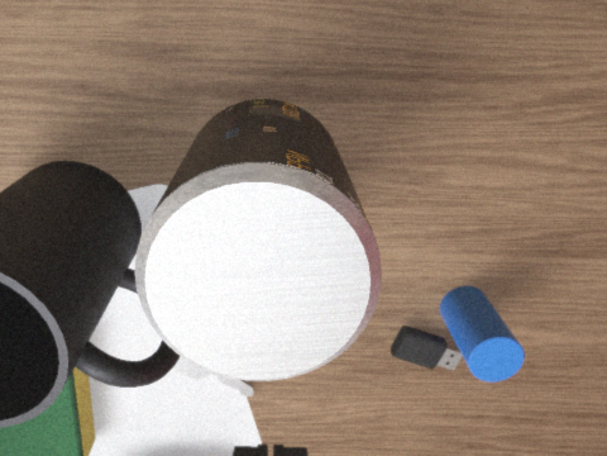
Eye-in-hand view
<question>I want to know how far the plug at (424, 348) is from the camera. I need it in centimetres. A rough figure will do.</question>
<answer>Close to 29 centimetres.</answer>
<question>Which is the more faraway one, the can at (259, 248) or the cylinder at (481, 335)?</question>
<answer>The cylinder is deeper.</answer>
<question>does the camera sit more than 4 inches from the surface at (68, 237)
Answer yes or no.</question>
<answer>yes</answer>
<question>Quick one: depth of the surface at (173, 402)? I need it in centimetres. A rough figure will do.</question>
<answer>Depth: 31 centimetres.</answer>
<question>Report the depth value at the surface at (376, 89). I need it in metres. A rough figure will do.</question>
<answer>Somewhere near 0.24 metres.</answer>
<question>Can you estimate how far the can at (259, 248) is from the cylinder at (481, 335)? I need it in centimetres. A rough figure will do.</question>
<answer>14 centimetres or so.</answer>
